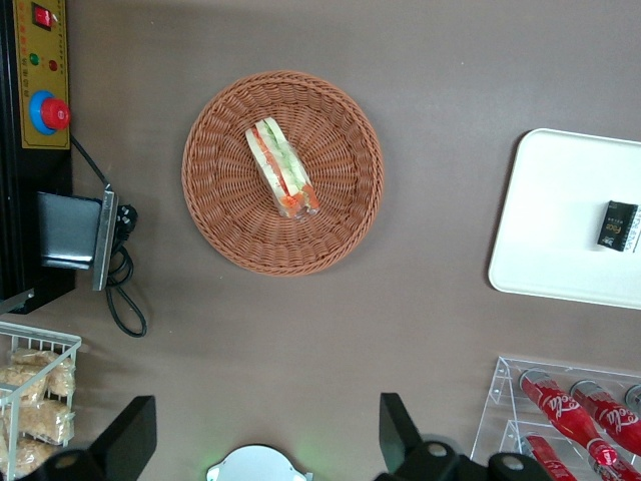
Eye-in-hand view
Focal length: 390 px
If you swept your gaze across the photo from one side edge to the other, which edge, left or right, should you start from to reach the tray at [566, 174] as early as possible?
right
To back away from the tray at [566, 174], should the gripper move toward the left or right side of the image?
left
